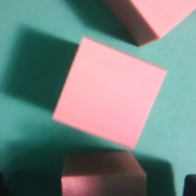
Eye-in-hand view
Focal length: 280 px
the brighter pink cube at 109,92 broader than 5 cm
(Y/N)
N.

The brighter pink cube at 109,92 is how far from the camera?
9.3 cm.

